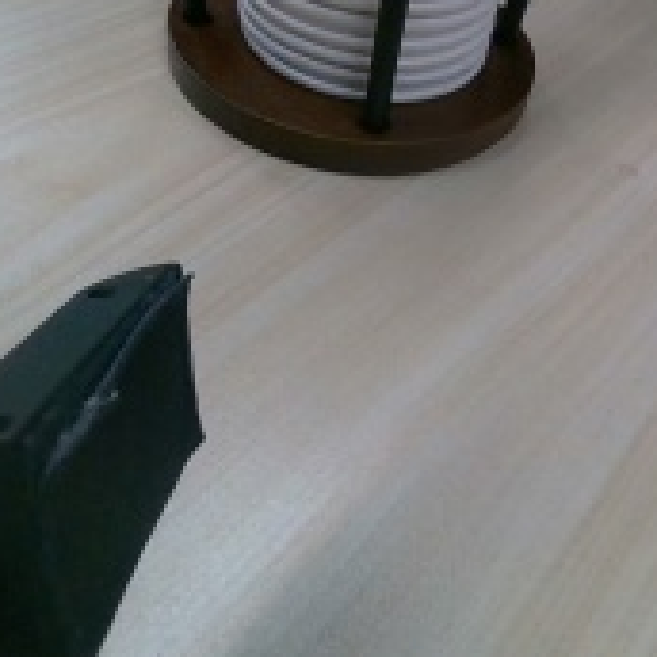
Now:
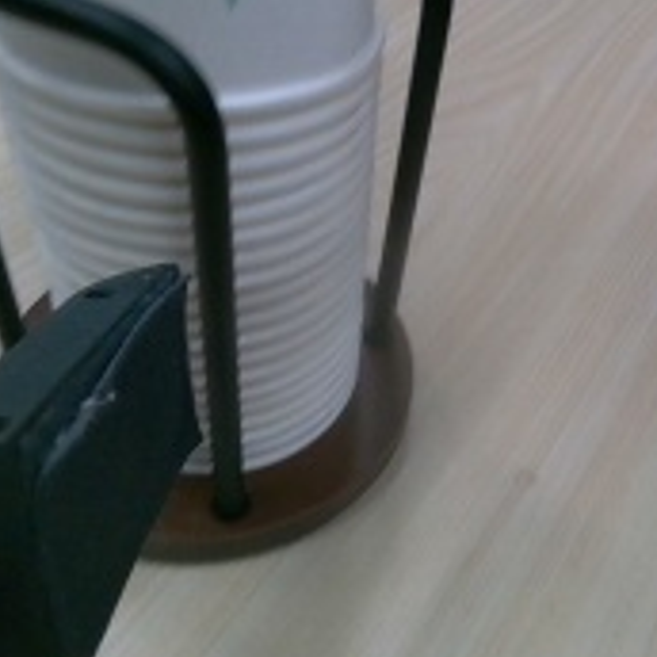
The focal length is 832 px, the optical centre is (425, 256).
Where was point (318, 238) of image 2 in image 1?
out of view
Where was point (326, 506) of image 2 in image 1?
[456, 141]
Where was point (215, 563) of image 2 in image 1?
[354, 175]
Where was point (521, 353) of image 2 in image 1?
[627, 88]
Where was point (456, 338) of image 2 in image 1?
[568, 68]
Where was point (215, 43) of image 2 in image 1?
out of view
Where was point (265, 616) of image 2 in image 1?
[397, 215]
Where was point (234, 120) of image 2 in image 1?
out of view
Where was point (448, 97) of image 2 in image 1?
out of view
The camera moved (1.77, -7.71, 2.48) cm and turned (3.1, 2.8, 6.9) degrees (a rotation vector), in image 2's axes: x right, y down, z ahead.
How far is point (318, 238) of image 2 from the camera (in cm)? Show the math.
Same point in image 1: out of view, so can't triangulate
Depth ≈ 16.3 cm
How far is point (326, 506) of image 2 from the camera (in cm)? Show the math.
Same point in image 1: (456, 141)
Lens distortion: small
With the camera's turn undone = (456, 141) rotated by (-3.1, -2.8, -6.9) degrees = (404, 186)
Parallax in y = 186 - 506 = -320 px
Pixels from centre = 186 - 256 = -70 px
Depth = (focal length × move down - pixels from centre × move ahead) / parallax = (832 × (-7.71) - (-70) × 2.48) / (-320) = (-6414.72 - (-173.6)) / (-320) = -6241.12 / (-320) = 19.5 cm
